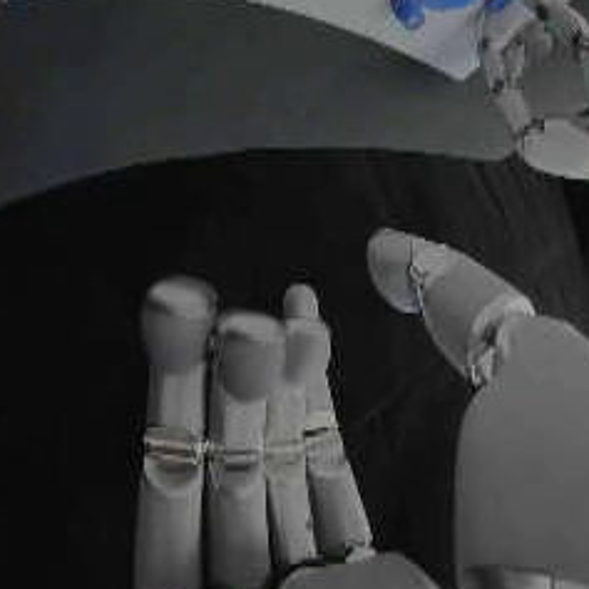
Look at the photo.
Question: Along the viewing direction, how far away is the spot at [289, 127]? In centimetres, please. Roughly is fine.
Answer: 33

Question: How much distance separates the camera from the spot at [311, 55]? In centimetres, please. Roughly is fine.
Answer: 25

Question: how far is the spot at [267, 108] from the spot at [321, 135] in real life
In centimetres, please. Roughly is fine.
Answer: 10

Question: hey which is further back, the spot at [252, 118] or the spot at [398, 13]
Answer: spot at [252, 118]

